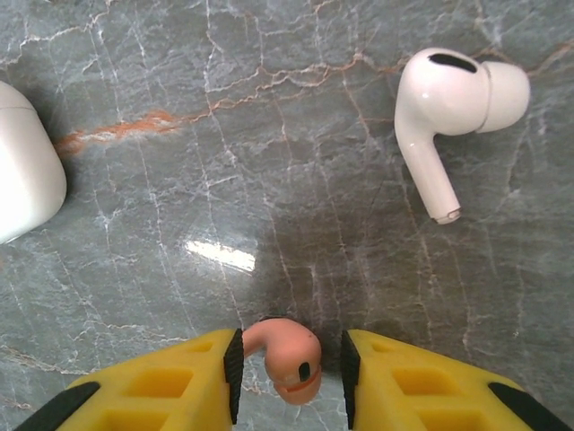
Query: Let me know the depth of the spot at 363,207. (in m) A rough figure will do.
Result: 0.08 metres
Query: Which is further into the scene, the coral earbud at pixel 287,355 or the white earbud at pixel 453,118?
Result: the coral earbud
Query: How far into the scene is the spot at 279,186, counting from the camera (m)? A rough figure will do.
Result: 0.09 metres
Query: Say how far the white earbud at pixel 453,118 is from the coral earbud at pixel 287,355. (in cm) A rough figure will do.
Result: 6 centimetres
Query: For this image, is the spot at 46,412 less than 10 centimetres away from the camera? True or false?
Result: true
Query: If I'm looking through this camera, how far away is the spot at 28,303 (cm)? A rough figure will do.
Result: 13 centimetres
